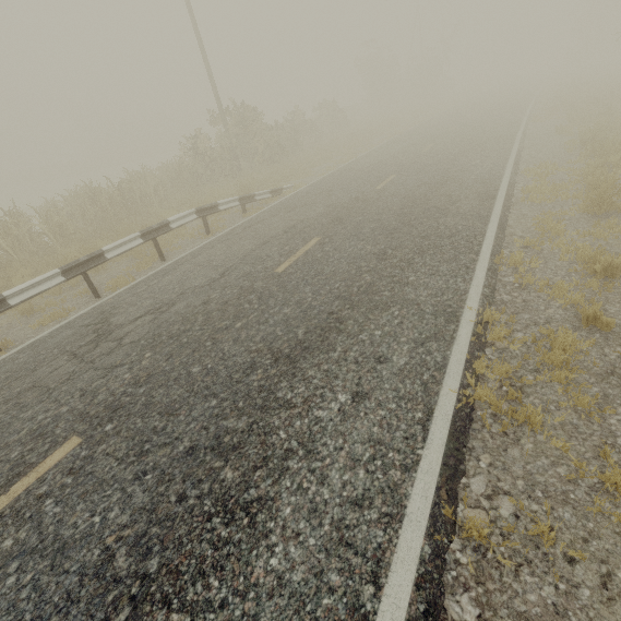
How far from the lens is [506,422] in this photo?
3.22 meters

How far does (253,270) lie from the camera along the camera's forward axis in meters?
7.25

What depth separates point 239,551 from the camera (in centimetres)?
273

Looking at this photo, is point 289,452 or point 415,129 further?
point 415,129

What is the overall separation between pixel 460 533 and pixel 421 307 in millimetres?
2998

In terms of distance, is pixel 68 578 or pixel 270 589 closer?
pixel 270 589

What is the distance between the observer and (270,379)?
4.29 meters

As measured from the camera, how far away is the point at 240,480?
3.22 metres

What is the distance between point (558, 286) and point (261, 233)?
22.6 feet

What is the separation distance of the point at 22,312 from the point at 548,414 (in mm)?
10240

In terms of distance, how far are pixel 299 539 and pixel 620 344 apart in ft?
13.6

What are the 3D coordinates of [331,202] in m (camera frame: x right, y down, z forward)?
(0.66, -3.34, 10.66)

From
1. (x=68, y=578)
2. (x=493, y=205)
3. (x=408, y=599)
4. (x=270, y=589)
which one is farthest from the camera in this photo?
(x=493, y=205)

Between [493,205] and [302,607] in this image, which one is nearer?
[302,607]

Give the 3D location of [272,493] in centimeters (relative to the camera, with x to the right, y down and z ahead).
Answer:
(-32, 158, 307)

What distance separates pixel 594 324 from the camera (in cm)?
430

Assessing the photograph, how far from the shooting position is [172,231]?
12.1 meters

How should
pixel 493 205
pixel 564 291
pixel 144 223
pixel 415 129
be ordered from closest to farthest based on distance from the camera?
pixel 564 291
pixel 493 205
pixel 144 223
pixel 415 129

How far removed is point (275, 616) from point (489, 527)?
1674mm

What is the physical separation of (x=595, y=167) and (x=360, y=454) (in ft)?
34.9

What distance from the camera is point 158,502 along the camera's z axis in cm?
319

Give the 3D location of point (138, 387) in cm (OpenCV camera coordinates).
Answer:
(-221, 99, 462)

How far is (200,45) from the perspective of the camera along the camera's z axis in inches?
661
